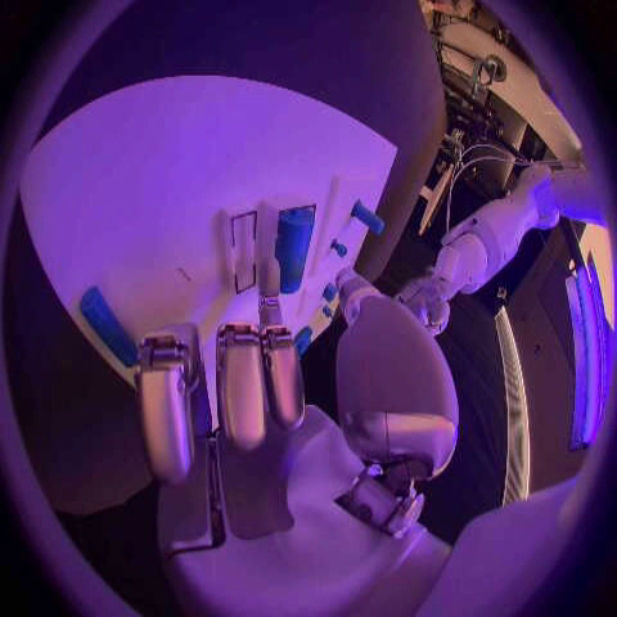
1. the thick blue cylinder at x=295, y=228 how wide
2.6cm.
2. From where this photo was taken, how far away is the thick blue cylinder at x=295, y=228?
12.0cm.
